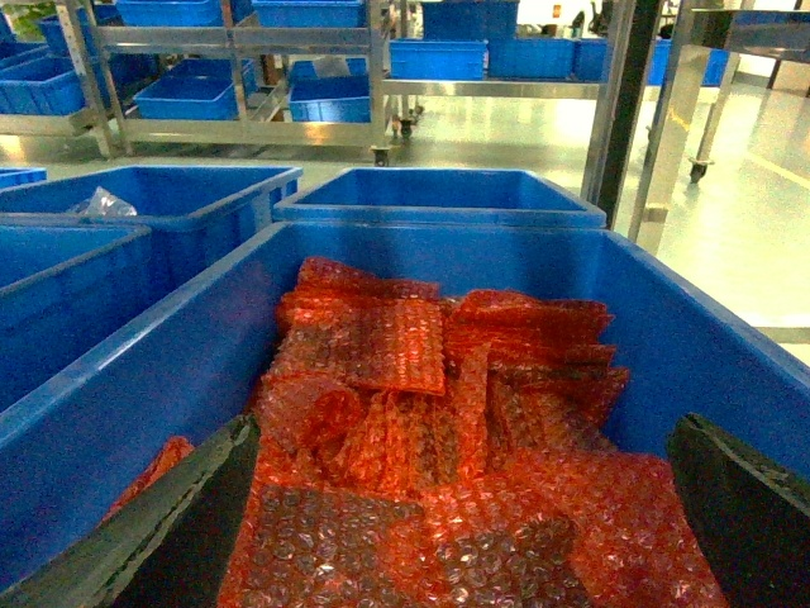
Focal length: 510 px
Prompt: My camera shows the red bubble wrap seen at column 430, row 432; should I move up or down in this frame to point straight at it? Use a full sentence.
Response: In the camera picture, the vertical way to aim at the red bubble wrap seen at column 430, row 432 is down.

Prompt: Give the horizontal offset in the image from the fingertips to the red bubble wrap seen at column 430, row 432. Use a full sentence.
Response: Seen from the wrist camera, the red bubble wrap seen at column 430, row 432 is offset from the fingertips by 0.001 meters to the left.

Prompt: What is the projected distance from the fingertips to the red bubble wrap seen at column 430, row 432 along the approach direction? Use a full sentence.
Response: Only counting the approach direction, the red bubble wrap seen at column 430, row 432 is forward of the fingertip plane by 0.175 meters.

